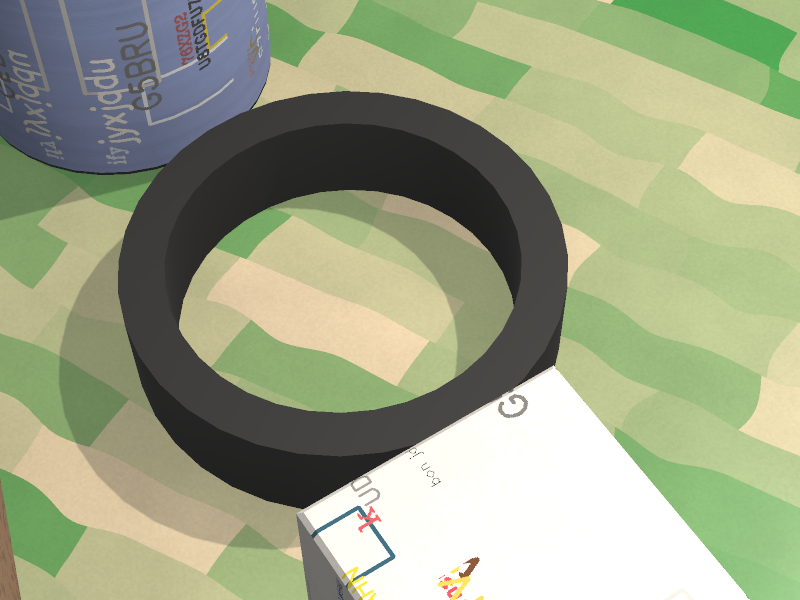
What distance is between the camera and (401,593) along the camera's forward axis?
20.6 cm

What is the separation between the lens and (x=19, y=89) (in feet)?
1.146

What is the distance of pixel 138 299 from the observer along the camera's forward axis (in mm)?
324

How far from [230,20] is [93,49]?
0.034 metres

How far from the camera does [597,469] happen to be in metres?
0.217

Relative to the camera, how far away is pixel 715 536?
0.318 metres

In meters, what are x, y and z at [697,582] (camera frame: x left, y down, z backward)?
(-0.040, 0.038, -0.207)

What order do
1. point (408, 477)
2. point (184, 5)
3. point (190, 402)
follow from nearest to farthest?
point (408, 477)
point (190, 402)
point (184, 5)

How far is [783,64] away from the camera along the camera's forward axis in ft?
1.287

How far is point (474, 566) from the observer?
0.208 metres

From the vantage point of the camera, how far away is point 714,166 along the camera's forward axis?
0.374m

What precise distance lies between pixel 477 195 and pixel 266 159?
0.049 m

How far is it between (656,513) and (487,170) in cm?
14.3

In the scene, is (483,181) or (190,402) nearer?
(190,402)

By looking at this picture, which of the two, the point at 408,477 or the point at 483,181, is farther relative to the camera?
the point at 483,181

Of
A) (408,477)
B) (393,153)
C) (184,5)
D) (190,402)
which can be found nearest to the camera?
(408,477)

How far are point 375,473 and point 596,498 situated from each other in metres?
0.031

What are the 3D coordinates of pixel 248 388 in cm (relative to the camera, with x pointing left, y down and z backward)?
(3.3, 1.9, -33.9)

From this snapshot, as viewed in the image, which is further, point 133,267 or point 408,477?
point 133,267

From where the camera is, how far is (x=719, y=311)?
1.147 feet

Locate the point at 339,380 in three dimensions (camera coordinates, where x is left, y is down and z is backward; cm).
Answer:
(1.3, 1.8, -34.0)

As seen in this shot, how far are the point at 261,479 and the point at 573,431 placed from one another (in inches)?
4.37
